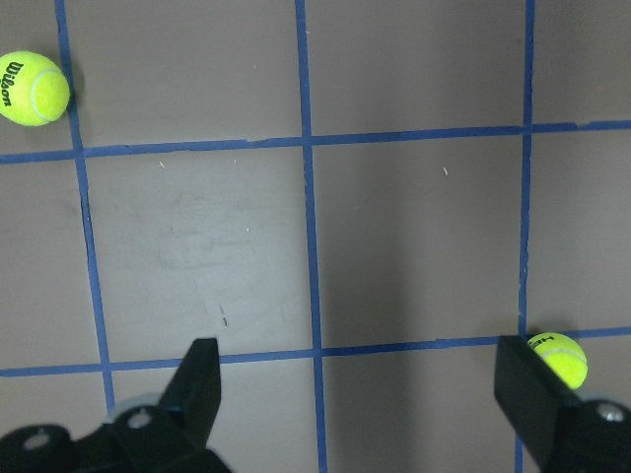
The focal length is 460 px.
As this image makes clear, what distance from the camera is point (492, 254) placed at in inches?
20.45

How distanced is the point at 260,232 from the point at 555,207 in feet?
1.08

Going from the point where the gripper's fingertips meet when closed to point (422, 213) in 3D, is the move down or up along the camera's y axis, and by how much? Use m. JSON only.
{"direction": "up", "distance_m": 0.063}

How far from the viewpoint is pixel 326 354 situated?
528 millimetres

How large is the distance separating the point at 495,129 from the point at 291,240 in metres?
0.25

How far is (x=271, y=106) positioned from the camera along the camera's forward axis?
48.2 centimetres

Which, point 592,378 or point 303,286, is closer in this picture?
point 303,286

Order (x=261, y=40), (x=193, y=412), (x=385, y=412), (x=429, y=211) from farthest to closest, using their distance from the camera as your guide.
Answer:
(x=385, y=412)
(x=429, y=211)
(x=261, y=40)
(x=193, y=412)

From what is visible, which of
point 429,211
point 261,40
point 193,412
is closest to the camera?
point 193,412

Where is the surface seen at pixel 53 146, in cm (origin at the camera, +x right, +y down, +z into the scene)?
(-28.0, -9.2, 47.7)

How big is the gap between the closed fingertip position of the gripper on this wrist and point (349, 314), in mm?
367

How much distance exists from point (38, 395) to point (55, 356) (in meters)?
0.05

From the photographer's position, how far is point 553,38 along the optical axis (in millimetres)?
485

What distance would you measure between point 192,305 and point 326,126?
0.24 m

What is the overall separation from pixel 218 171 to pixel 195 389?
39.2cm

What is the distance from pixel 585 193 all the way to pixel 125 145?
0.50 m

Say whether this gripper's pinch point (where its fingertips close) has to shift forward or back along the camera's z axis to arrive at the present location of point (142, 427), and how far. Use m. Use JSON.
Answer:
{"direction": "back", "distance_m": 0.064}

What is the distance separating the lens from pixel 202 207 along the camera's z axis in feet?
1.62

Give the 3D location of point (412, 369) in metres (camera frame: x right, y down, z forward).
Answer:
(0.103, 0.156, 0.537)

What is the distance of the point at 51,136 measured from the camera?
0.47 m

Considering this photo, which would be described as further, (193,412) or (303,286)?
(303,286)

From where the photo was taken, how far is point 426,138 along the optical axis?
49.5 centimetres

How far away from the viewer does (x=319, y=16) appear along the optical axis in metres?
0.47

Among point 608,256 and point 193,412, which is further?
point 608,256

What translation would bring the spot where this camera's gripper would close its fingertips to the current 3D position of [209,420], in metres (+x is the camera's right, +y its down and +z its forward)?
(-0.045, 0.015, -0.026)

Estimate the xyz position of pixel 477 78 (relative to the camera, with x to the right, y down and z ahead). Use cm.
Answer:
(16.3, -16.6, 48.8)

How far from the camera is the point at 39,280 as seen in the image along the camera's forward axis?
49.8 centimetres
